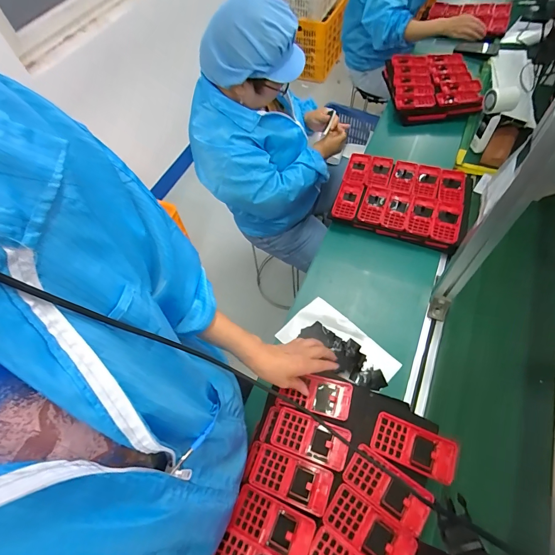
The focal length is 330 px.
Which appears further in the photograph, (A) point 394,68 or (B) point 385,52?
(B) point 385,52

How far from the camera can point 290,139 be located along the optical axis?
3.160 ft

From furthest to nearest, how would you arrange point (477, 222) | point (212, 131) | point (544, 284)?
point (212, 131) > point (544, 284) > point (477, 222)

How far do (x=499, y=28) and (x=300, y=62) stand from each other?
4.856 feet

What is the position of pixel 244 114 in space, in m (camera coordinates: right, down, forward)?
(-0.086, -0.432, 0.879)

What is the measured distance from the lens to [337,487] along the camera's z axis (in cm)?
50.9

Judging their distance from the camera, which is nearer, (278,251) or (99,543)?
(99,543)

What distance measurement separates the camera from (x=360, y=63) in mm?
1718

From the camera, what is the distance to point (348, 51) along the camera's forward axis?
1768mm

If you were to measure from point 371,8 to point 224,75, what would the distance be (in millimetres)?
1097

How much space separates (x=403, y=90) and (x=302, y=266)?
0.742 metres

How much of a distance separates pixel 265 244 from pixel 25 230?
1010mm

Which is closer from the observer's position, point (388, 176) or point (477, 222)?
point (477, 222)

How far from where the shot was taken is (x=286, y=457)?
0.543 m

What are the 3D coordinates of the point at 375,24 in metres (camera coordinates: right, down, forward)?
(0.438, -1.134, 1.491)

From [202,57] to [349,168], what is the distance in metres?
0.494

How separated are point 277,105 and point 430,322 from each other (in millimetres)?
774

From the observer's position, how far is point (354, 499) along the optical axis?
1.661 feet

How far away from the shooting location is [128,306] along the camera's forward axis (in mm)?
293

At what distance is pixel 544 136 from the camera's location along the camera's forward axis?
414mm

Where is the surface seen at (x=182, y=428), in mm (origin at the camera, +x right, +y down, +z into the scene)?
(-101, 162, 355)

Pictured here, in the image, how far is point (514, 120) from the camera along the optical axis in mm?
1045

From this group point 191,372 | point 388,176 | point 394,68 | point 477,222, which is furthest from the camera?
point 394,68
